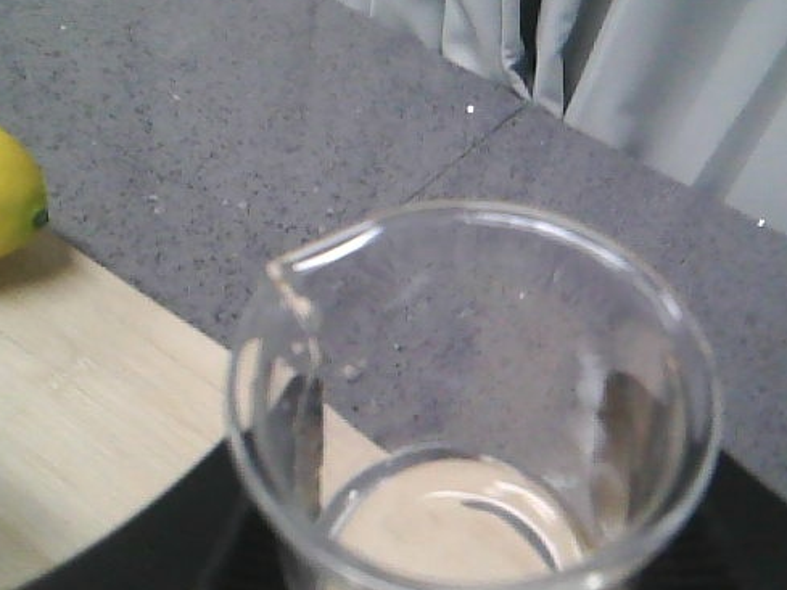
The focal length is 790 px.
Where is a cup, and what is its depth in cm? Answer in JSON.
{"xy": [475, 402], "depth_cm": 13.0}
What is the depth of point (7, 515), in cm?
25.0
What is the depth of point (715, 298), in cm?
46.2
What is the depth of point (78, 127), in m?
0.42
